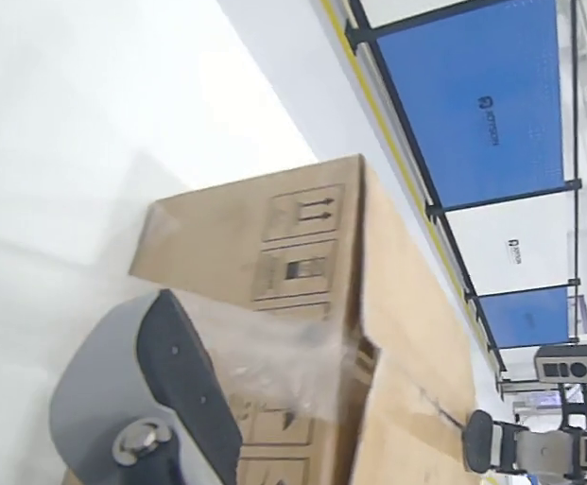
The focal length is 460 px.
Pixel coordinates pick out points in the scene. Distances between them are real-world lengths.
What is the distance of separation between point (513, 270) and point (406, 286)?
12.816 feet

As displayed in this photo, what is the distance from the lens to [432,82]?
2607 mm

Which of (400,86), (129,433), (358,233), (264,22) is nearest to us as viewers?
(129,433)

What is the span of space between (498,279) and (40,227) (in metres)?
4.131

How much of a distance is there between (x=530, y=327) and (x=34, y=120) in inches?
191.48

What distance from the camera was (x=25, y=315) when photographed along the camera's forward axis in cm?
26.8

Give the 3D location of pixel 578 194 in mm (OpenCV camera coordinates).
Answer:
(1999, -377, 2925)

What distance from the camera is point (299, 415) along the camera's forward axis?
0.665 feet

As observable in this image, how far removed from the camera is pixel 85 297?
11.73 inches

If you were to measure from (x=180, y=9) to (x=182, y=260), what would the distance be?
9.06 inches

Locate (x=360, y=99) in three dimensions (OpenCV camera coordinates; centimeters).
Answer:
(36.3, -76.7, 251.6)

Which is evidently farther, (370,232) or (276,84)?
(276,84)

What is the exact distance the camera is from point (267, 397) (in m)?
0.216

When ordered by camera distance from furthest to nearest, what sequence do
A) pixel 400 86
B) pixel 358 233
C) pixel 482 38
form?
pixel 400 86 → pixel 482 38 → pixel 358 233

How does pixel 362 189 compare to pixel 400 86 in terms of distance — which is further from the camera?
pixel 400 86

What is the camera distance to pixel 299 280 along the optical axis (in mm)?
245

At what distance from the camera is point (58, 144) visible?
11.98 inches

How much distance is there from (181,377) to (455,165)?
321.2 cm

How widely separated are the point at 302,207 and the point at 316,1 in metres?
2.204

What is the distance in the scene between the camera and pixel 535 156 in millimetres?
2790

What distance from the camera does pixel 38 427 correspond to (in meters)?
0.259

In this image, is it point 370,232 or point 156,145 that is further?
point 156,145

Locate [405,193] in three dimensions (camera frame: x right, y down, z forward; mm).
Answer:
(739, -334, 2982)
